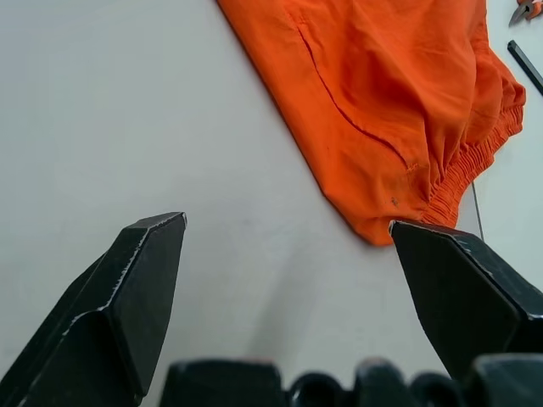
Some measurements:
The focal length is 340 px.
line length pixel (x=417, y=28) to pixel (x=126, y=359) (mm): 269
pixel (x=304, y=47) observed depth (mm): 198
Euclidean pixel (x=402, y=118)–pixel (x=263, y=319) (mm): 146
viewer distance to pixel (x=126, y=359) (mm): 61
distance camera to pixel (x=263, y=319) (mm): 148
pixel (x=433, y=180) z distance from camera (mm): 218
